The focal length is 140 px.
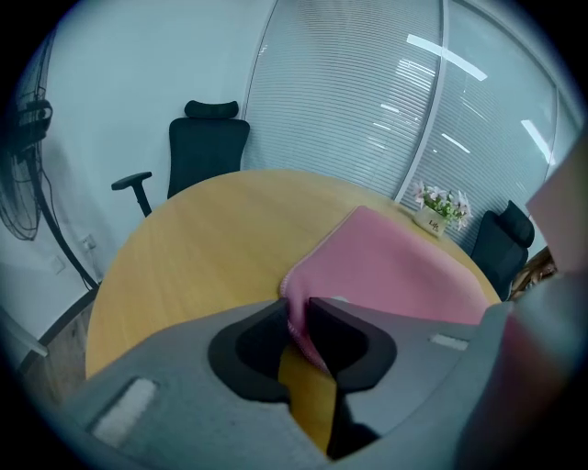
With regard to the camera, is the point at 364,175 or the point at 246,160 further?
the point at 246,160

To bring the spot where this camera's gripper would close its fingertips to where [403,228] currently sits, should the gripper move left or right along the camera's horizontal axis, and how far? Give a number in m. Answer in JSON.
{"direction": "right", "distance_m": 0.291}

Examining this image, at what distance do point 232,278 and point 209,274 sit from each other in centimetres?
2.3

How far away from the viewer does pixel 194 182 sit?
71.7 cm

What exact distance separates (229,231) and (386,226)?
1.082 ft

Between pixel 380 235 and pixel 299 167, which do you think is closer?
pixel 380 235

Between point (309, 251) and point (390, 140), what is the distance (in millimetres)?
797

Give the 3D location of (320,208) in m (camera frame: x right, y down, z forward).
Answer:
(0.054, -0.050, 0.298)

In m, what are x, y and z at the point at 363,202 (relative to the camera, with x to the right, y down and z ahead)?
(0.228, -0.099, 0.434)

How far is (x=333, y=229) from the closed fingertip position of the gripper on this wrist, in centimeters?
14.8

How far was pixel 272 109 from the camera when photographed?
2.291 feet

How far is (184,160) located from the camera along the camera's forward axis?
25.41 inches

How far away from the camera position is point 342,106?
1.859 feet

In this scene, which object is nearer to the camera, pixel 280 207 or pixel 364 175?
pixel 280 207

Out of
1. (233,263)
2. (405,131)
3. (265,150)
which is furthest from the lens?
(265,150)

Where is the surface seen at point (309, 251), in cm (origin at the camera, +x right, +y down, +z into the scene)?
(1.7, 2.5, 17.6)

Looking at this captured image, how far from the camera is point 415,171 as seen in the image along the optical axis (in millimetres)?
571

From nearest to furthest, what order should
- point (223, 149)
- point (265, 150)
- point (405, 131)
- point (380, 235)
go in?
point (380, 235) < point (405, 131) < point (223, 149) < point (265, 150)

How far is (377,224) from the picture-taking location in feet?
0.957

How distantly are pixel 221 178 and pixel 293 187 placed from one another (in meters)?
0.198

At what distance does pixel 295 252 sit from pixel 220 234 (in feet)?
0.316

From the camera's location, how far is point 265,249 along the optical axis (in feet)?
0.529

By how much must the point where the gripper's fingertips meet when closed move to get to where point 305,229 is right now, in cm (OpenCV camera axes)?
(0.8, -5.6, 10.6)

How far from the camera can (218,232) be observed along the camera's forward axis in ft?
0.537

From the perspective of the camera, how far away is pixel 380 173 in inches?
26.18
